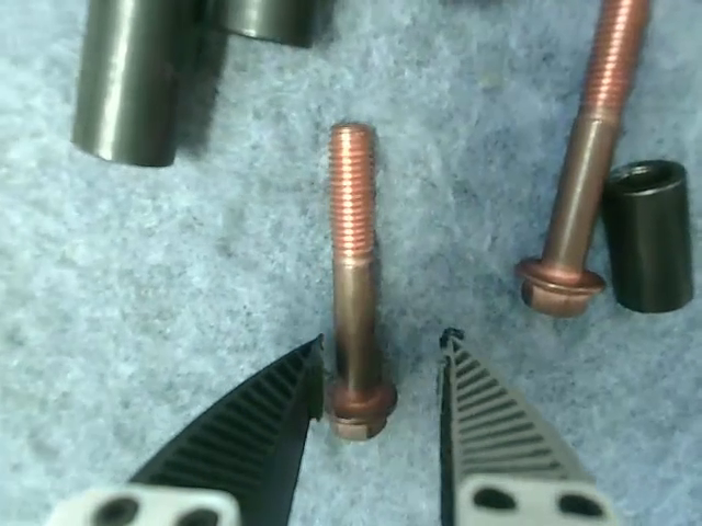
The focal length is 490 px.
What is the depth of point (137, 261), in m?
0.111
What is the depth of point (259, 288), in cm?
11.9
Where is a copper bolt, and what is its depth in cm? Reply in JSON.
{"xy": [362, 399], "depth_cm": 12.1}
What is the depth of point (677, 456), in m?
0.168
